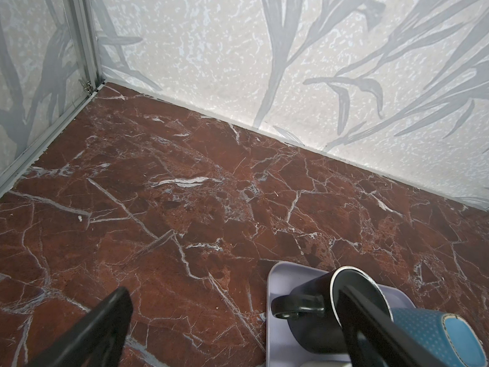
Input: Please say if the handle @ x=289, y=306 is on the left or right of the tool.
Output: Going by the photo, right.
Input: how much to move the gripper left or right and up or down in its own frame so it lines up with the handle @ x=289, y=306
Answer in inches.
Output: Shift 2.5 in right and 5.4 in down.
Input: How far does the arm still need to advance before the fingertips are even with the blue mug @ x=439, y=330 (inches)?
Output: Approx. 3.1 in.
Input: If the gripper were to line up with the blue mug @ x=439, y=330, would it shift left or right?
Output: Should be right.
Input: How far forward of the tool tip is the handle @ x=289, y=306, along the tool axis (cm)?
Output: About 8.8 cm along the axis.
